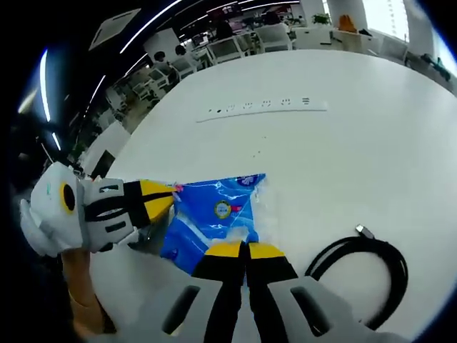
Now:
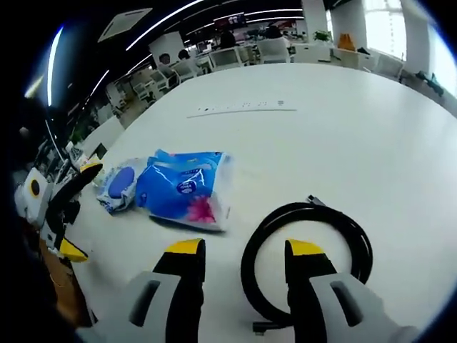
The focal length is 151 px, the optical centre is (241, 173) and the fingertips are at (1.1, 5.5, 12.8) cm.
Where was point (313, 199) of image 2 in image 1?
[362, 230]
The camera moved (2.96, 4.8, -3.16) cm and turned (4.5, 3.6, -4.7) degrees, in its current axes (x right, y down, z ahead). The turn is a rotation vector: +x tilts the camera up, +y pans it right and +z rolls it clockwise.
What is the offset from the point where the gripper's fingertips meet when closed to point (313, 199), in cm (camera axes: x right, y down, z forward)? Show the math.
In image 1: (362, 230)
Lens distortion: too large to triangulate
Depth ≈ 15.3 cm
Right of the camera ≈ 8.0 cm
Down from the camera ≈ 2.9 cm
Offset = (right, down, depth) - fingertips = (8.0, 2.9, 15.3) - (1.1, 5.5, 12.8) = (6.9, -2.6, 2.5) cm
Between the fingers? no
